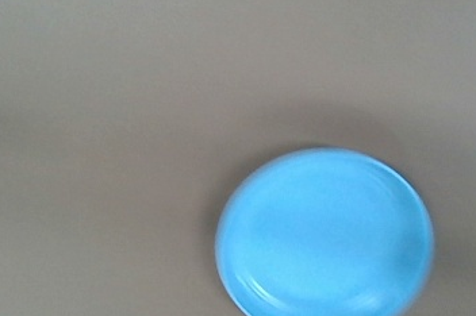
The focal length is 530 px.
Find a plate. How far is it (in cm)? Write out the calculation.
Position in the image: (325, 242)
Edge pixels: (215, 246), (433, 246)
Apparent span = 433 - 215 = 218 px
Actual span ≈ 20.6 cm
Distance = focal length * actual span / apparent span = 530 * 20.6 / 218 = 50.1 cm
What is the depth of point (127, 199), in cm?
49.8
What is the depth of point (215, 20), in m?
0.45
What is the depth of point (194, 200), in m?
0.50
